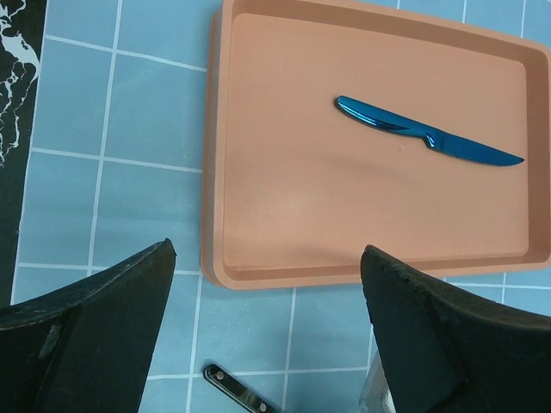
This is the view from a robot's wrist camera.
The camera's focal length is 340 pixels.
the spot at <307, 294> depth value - 0.30 meters.
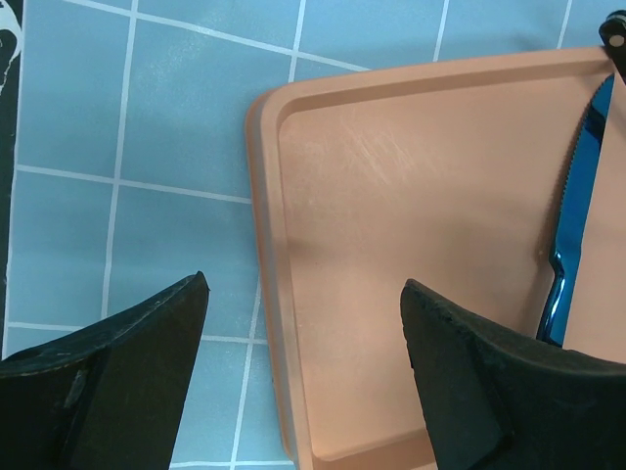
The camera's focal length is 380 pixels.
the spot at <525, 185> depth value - 0.23 meters.
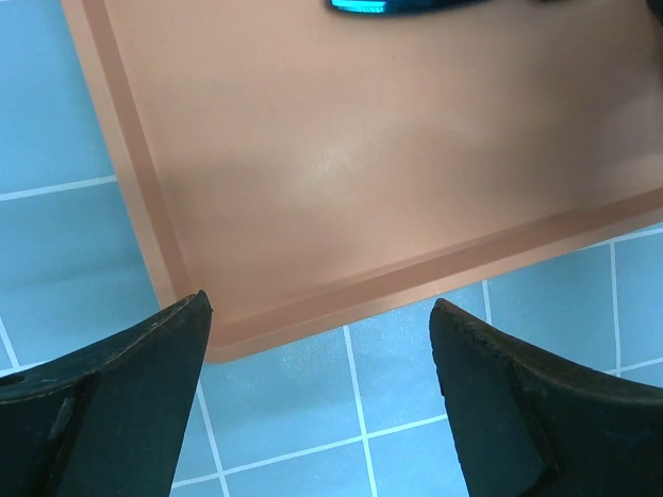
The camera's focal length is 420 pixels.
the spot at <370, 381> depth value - 0.23 meters.
